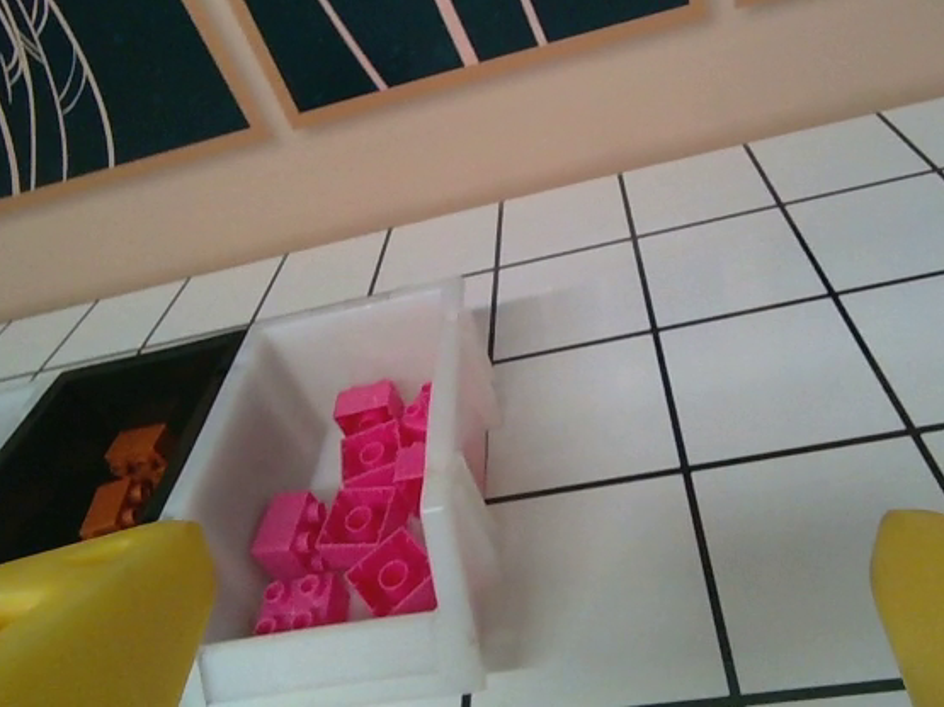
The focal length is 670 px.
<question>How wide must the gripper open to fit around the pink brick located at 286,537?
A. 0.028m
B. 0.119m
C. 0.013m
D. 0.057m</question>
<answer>A</answer>
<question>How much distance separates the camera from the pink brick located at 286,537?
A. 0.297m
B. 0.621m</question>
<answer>A</answer>
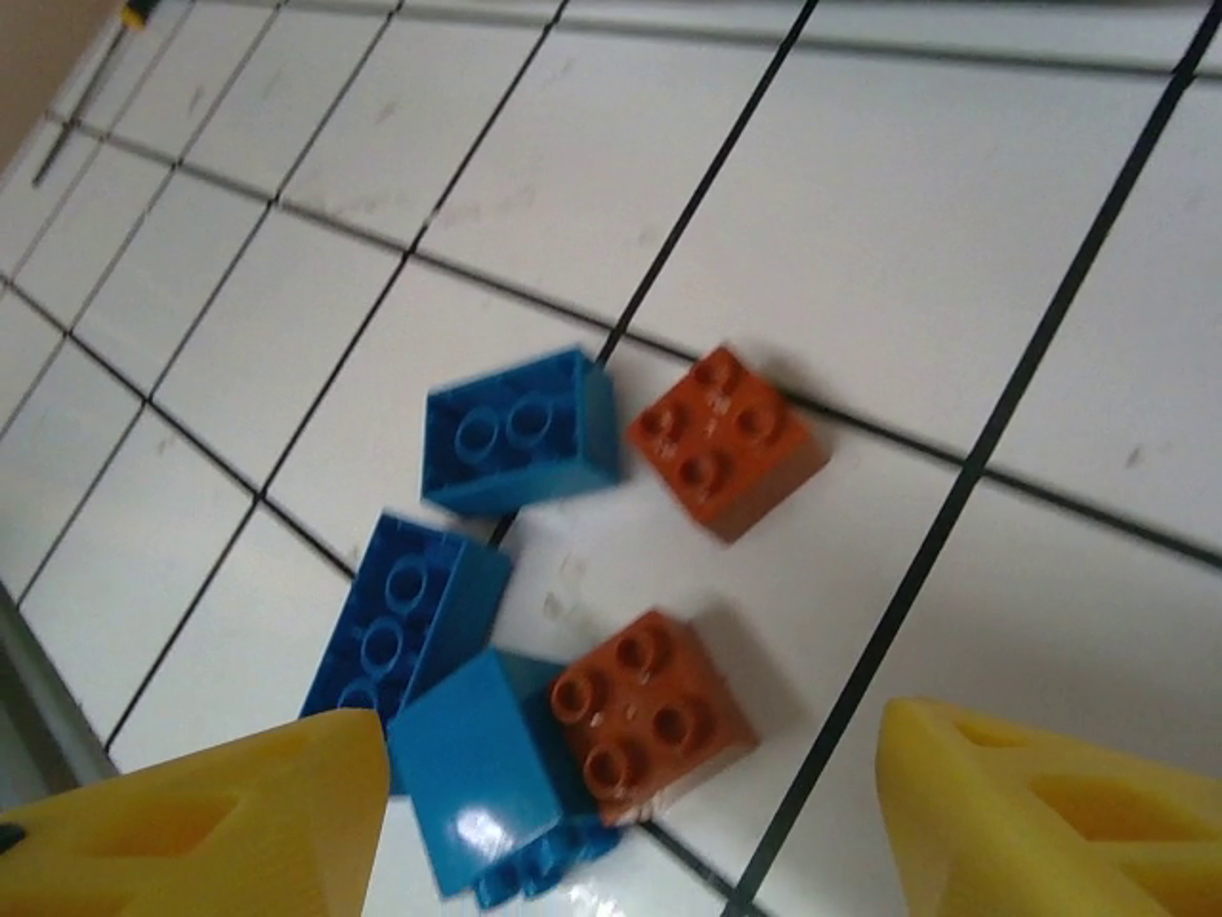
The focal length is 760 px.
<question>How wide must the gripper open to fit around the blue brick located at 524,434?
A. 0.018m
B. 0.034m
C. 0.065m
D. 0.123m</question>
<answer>B</answer>
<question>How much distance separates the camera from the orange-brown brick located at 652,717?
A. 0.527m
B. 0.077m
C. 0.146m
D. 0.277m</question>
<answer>C</answer>
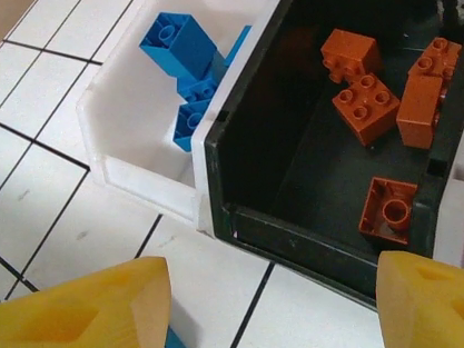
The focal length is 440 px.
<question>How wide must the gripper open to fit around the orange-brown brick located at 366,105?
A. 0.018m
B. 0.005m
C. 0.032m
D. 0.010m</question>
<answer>C</answer>
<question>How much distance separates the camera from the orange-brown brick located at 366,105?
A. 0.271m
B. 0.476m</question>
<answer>A</answer>
